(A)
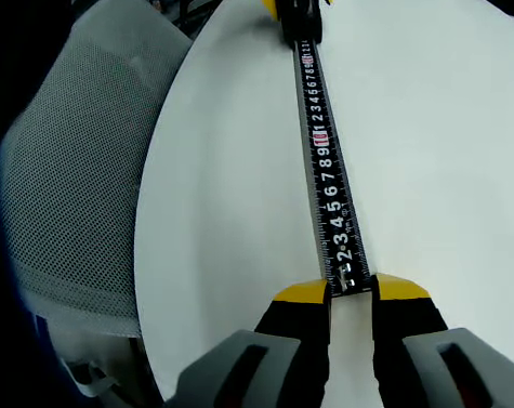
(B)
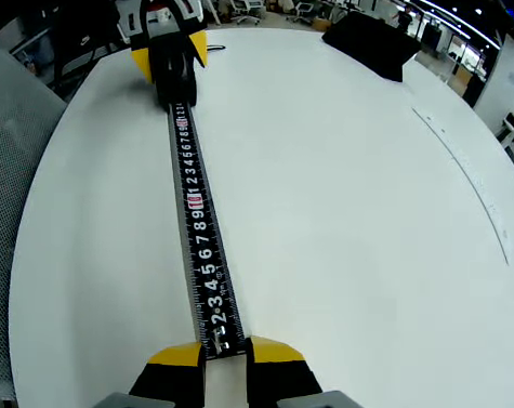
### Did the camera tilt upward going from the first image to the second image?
yes

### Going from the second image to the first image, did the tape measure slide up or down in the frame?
up

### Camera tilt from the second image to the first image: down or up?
down

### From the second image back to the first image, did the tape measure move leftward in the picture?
no

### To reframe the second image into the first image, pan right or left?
left

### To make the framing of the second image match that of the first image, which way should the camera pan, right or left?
left

